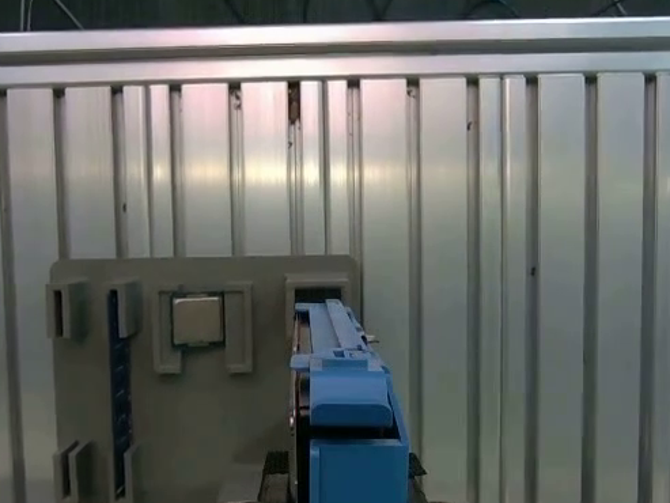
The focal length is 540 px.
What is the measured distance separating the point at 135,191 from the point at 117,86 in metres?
0.073

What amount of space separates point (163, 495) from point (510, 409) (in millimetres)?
247

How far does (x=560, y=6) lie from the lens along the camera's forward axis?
123.2 cm

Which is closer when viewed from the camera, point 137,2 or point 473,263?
point 473,263

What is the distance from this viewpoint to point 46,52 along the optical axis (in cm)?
35.5

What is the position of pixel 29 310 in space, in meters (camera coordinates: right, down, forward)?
(-0.212, 0.041, 0.358)

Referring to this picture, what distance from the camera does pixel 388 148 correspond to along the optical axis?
1.211 feet

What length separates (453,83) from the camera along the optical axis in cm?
37.0

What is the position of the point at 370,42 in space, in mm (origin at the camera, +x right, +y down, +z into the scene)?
(23, -139, 365)

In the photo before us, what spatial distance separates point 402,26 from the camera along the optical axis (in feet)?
1.203

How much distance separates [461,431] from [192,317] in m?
0.200

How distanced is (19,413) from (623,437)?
0.423 metres

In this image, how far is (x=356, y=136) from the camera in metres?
0.371

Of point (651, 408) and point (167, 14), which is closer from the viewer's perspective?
point (651, 408)

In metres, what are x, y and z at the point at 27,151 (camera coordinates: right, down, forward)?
(-0.210, -0.069, 0.357)

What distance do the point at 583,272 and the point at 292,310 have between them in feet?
0.667

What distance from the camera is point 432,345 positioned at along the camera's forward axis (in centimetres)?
37.2

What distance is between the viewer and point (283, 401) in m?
0.359

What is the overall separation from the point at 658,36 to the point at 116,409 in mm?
433

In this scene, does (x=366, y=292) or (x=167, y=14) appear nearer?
(x=366, y=292)

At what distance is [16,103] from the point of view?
14.02 inches
